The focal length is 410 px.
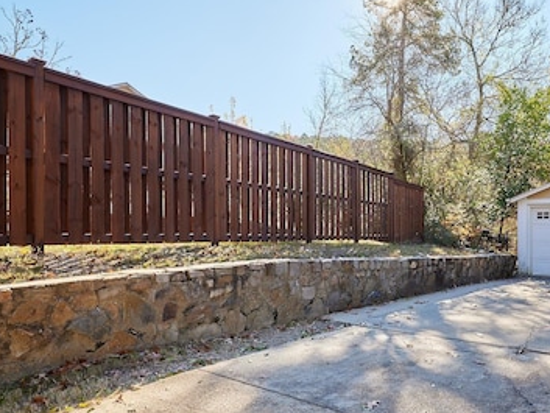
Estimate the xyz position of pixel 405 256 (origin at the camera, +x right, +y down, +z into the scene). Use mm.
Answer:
(2482, 934, 7398)

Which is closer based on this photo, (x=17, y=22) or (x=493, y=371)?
(x=493, y=371)

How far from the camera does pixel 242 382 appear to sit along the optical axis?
3022mm

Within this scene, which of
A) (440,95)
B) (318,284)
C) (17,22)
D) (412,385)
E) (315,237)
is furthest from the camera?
(440,95)

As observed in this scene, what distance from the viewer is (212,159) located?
555cm

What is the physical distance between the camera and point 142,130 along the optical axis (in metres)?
4.91

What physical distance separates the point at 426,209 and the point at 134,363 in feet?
33.8

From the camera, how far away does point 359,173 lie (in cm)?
822

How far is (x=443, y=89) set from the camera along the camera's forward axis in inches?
582

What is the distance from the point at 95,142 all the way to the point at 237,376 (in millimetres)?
2696

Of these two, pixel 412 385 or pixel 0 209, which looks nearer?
pixel 412 385

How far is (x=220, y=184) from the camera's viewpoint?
220 inches

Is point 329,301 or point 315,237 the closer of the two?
point 329,301

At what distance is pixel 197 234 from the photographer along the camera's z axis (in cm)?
532

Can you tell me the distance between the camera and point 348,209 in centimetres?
791

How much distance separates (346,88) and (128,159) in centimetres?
1168

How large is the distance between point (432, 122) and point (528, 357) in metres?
12.8

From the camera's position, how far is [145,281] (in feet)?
12.6

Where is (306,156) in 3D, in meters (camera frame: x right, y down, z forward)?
(0.58, -0.82, 6.97)

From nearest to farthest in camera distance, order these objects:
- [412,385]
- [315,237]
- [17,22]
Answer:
[412,385] → [315,237] → [17,22]

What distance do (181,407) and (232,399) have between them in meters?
0.31

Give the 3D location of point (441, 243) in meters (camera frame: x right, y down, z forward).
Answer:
(5.01, 1.10, 11.57)

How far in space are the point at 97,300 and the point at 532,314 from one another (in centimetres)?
510
